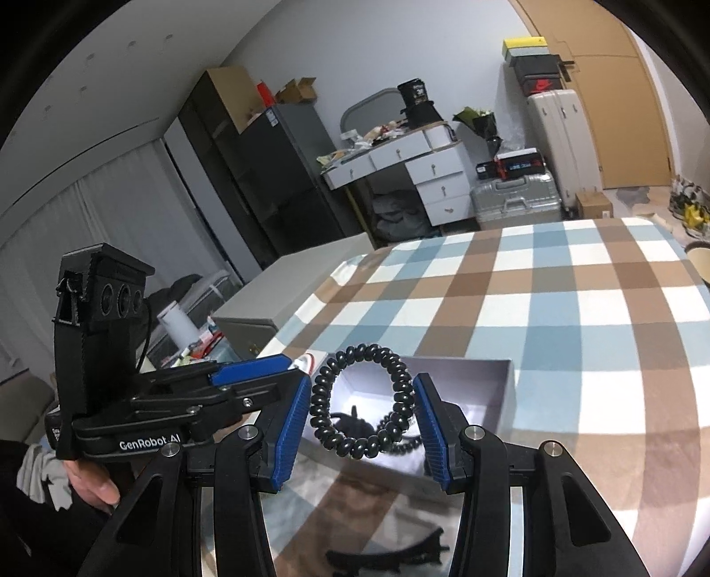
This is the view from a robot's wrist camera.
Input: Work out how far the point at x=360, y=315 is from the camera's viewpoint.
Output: About 17.7 in
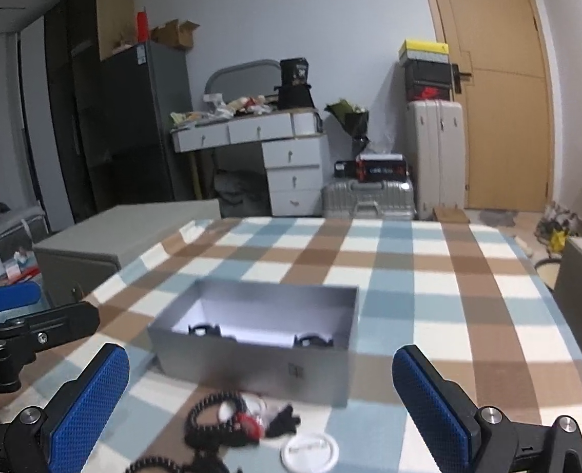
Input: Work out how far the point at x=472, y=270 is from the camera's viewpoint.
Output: About 16.5 in
